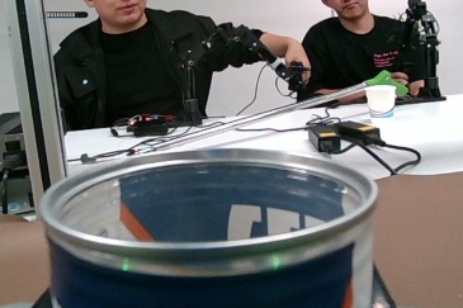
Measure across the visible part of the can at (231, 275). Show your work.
Actual span ≈ 7.1 cm
Opposite edges: (51, 275), (372, 275)
Span in pixels = 372 − 51 = 321 px
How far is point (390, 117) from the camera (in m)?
1.18
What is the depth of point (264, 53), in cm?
156.0
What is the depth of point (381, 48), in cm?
172.5
